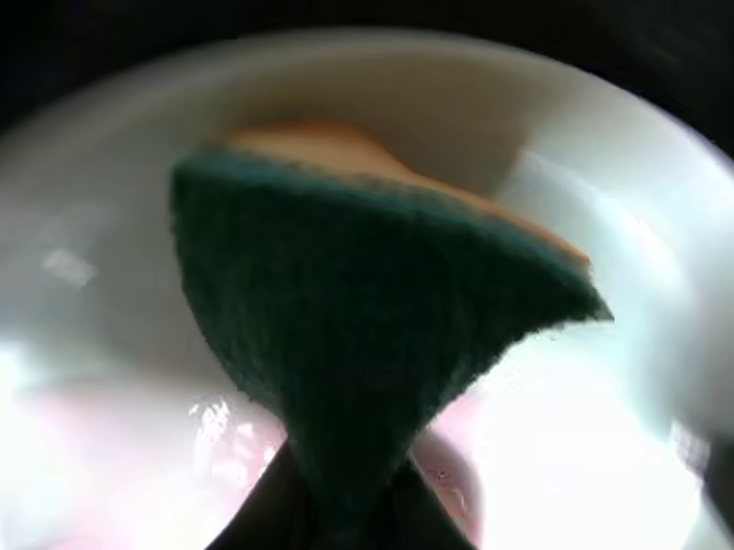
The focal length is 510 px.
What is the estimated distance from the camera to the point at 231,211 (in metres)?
0.07

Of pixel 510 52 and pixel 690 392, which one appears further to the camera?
pixel 690 392

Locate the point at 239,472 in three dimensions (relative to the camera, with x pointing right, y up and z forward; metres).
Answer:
(-0.027, -0.041, 0.106)

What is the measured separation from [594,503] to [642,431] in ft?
0.07

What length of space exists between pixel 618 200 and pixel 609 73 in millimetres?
24

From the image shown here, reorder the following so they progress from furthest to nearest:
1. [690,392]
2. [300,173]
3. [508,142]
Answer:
[690,392], [508,142], [300,173]

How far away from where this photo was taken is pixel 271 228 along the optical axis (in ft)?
0.23

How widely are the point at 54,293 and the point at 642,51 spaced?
116mm

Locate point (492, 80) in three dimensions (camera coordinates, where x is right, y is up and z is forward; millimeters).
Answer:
(21, 33, 88)

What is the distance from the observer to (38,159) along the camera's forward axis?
81mm

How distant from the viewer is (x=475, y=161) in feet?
0.31

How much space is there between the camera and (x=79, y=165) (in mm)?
83

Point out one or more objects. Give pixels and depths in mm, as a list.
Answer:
- plate (653, 225): 105 mm
- sponge (354, 304): 70 mm

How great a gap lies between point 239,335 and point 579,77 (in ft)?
0.24

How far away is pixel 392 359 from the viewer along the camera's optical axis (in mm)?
71

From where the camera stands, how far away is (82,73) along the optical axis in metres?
0.08

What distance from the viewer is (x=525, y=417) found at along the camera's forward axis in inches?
4.40

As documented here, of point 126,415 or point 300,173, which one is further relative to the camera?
point 126,415
